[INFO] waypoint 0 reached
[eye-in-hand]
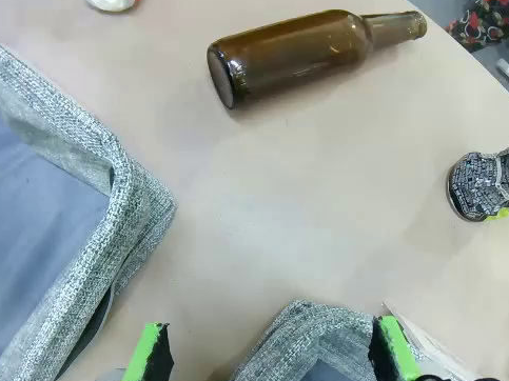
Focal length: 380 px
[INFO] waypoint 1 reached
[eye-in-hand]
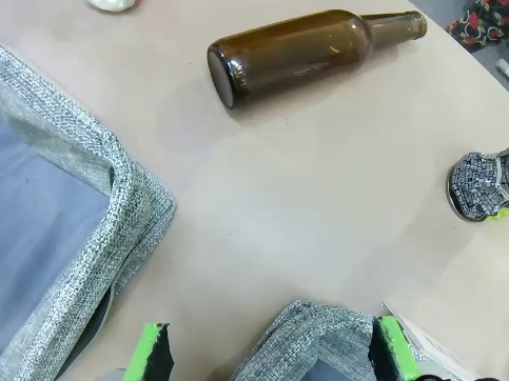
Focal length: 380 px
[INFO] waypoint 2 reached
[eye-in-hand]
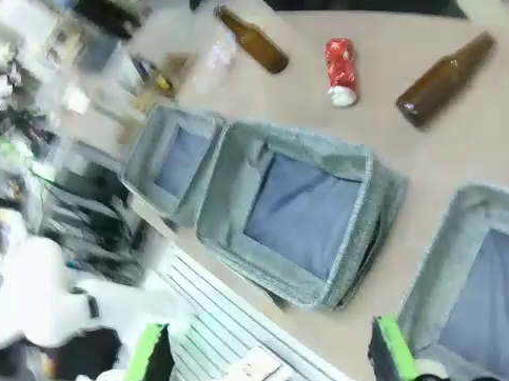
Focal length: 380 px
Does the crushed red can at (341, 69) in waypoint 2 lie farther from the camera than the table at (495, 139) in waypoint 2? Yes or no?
yes
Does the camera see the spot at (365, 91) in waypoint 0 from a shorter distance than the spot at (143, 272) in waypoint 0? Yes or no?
no
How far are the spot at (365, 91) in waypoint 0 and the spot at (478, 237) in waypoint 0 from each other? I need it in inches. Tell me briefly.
Estimated: 6in.
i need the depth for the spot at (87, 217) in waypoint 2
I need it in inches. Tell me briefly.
Estimated at 94in.
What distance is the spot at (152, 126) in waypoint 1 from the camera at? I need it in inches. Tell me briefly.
I'd estimate 11in.
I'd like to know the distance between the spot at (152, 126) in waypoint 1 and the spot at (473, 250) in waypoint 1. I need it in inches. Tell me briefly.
About 11in, straight-line.
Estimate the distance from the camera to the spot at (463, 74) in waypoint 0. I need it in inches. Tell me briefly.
The camera is 13in from the spot at (463, 74) in waypoint 0.
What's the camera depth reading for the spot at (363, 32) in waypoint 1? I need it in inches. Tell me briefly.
I'd say 11in.
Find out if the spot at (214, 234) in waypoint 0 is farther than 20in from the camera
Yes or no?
no
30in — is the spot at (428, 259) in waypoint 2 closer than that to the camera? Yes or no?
yes
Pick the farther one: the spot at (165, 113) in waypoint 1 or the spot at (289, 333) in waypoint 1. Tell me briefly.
My answer is the spot at (165, 113) in waypoint 1.
